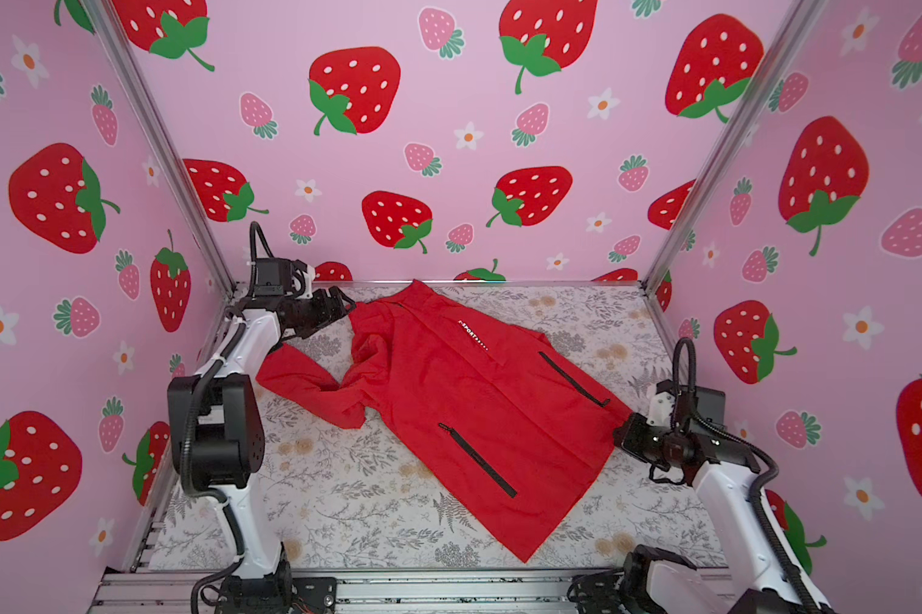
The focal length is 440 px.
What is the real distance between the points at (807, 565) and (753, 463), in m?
0.397
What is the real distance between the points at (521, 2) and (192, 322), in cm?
94.2
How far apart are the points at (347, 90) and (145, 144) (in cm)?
43.3
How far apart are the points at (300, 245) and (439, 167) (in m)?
0.420
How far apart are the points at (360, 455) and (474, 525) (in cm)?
26.2
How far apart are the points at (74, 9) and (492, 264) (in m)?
0.984
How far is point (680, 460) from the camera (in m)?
0.599
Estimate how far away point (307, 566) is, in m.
0.791
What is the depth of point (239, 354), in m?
0.583
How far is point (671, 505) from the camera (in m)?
0.856
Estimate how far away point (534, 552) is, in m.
0.800
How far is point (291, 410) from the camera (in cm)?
98.3
